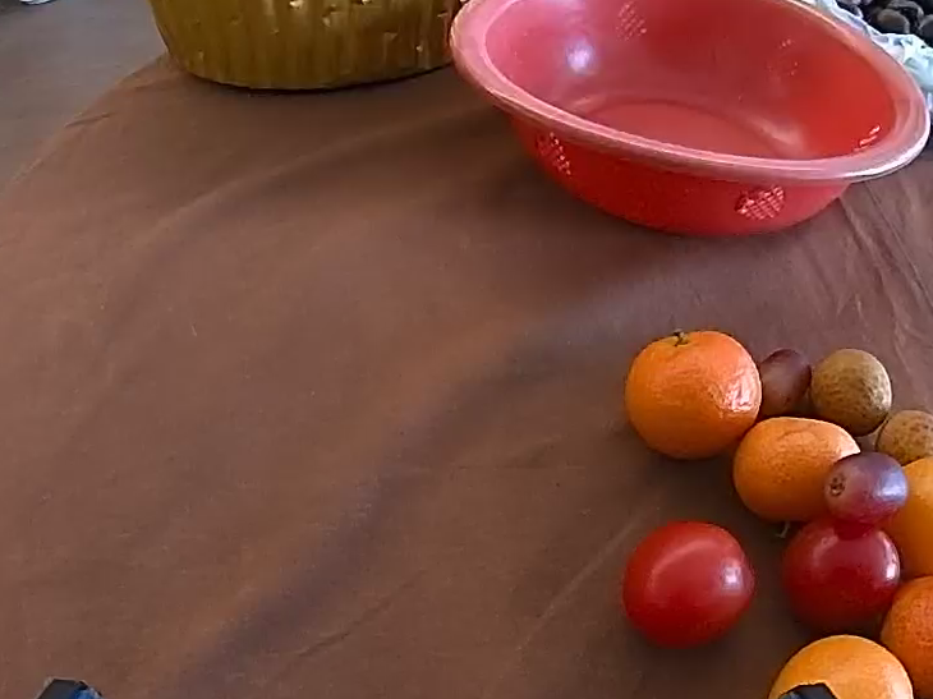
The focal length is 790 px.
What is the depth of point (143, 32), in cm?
154.2
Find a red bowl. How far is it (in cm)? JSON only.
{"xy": [685, 97], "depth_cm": 34.5}
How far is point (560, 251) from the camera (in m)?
0.282
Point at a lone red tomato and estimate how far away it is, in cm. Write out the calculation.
Pixel: (685, 583)
Endpoints: (688, 522), (688, 647)
Size in the image = 647 - 522 = 125 px
True size ≈ 3.1 cm
Depth = focal length · true size / size in the image = 790 · 3.1 / 125 = 19.6 cm
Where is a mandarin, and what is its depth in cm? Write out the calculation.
Pixel: (690, 395)
Endpoints: (693, 331), (693, 459)
Size in the image = 459 - 331 = 128 px
True size ≈ 3.6 cm
Depth = focal length · true size / size in the image = 790 · 3.6 / 128 = 22.2 cm
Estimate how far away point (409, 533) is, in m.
0.217
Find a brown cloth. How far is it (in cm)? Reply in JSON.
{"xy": [335, 438], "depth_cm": 23.7}
